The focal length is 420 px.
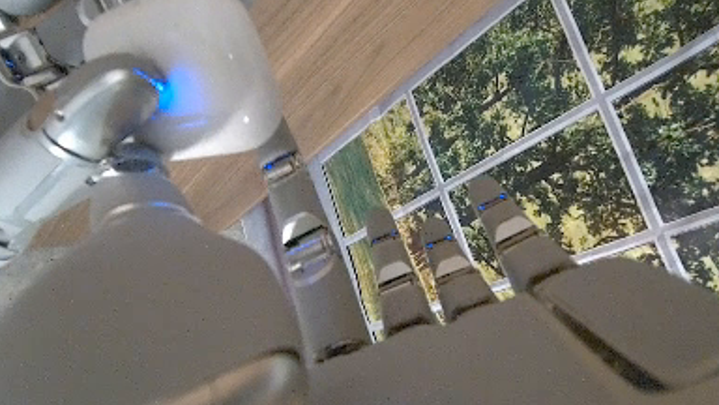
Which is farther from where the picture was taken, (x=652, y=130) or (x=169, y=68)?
(x=652, y=130)

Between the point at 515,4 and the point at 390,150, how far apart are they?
21.8 cm

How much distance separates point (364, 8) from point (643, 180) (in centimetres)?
30.4

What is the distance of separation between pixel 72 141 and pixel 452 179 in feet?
1.488

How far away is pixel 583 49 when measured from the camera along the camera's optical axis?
0.418 meters

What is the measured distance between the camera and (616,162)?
40.3 cm

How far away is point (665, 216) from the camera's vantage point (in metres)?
0.379

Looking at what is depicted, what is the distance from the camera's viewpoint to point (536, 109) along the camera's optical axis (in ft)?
1.477

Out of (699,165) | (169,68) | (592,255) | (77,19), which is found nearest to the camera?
(169,68)

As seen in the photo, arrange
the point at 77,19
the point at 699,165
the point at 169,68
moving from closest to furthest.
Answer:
the point at 169,68 < the point at 77,19 < the point at 699,165

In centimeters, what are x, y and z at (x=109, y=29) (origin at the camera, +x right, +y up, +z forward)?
(-6.7, 4.2, 11.6)

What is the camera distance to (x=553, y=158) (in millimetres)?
441

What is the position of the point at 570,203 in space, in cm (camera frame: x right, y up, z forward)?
(22.0, -0.2, 43.2)

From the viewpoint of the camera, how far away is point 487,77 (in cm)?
48.3

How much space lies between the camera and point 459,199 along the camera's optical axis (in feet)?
1.692

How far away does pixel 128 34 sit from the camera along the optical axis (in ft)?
0.374

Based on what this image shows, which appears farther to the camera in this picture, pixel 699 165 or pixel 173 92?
pixel 699 165

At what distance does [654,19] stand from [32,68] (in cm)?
45.4

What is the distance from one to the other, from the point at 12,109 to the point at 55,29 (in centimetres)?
3.3

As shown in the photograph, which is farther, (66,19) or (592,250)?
(592,250)

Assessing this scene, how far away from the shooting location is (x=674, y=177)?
14.73 inches

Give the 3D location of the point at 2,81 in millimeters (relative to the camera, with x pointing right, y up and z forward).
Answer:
(-133, 41, 159)

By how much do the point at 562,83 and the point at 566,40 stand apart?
0.126 ft
